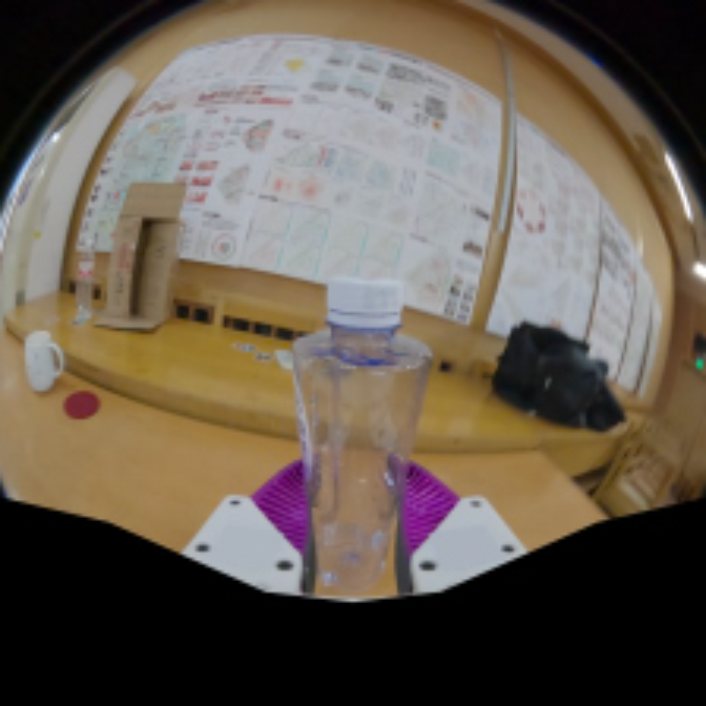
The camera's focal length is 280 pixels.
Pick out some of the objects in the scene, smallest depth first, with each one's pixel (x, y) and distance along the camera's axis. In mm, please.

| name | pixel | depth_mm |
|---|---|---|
| brown cardboard box | [146, 234] | 564 |
| black bag | [549, 373] | 682 |

